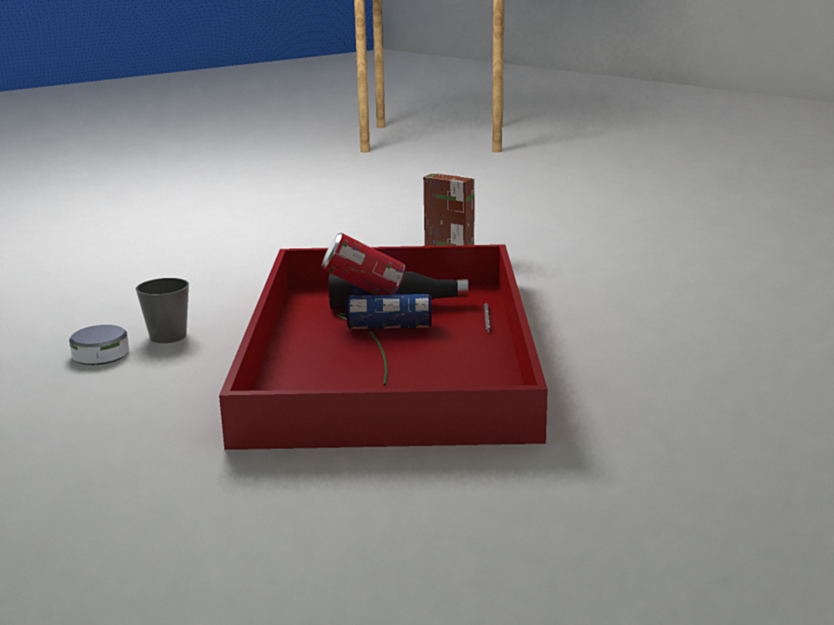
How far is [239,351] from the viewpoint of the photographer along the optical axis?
53.30 inches

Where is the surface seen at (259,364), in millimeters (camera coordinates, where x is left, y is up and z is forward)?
(229, -75, 1466)

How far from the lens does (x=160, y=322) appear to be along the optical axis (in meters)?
1.563

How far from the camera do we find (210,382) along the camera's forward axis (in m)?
1.441

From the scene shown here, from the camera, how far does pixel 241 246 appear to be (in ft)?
6.766

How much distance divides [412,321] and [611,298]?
376 millimetres

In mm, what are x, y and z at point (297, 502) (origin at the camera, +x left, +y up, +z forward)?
(135, -214, 1135)

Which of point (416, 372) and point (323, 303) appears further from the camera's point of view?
point (323, 303)

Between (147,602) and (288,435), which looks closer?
(147,602)

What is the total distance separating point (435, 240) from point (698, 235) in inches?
22.01

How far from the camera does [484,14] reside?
474.4 centimetres

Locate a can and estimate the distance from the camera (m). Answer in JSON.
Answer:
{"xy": [389, 312], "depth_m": 1.575}

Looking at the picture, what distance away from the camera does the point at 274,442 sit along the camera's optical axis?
1.249 metres

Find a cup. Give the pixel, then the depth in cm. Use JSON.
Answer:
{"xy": [164, 308], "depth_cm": 155.2}

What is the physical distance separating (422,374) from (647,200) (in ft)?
3.604

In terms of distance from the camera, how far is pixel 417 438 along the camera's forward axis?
1248 millimetres

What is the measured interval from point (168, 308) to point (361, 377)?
0.340 meters

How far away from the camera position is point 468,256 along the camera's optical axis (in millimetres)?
1781

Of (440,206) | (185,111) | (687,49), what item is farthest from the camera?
(687,49)
